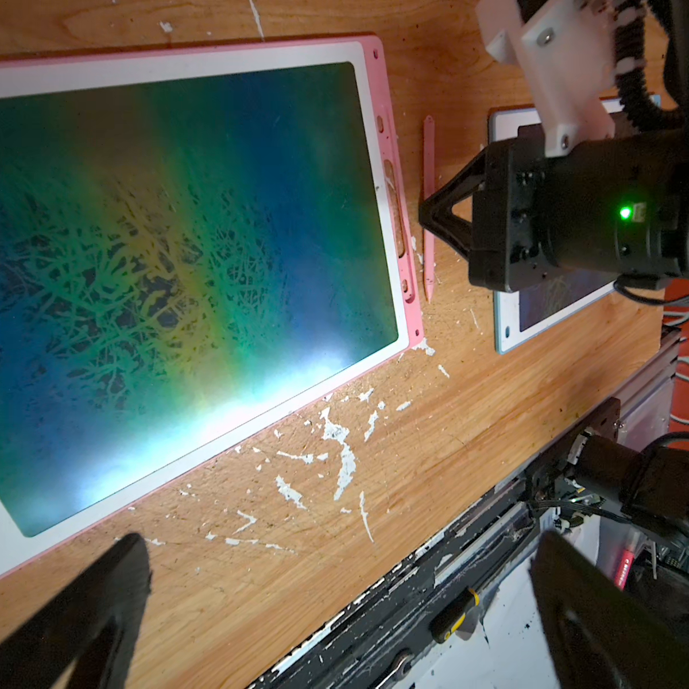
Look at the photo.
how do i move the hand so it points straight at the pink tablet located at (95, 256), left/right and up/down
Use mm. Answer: left by 110 millimeters, up by 39 millimeters
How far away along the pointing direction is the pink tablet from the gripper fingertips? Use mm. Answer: 110 millimeters
